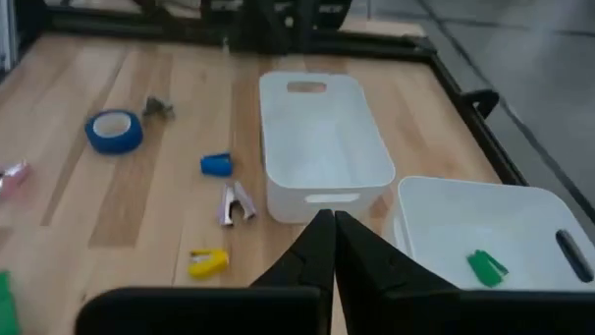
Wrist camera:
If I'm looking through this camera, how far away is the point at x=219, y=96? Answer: Around 51.3 cm
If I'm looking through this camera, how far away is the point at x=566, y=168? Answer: Around 190.9 cm
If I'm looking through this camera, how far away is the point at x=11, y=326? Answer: Around 26.5 cm
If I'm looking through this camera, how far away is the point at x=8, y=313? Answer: Around 27.0 cm
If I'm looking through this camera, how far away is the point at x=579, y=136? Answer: Around 215.8 cm
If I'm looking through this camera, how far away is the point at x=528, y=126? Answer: Around 215.5 cm
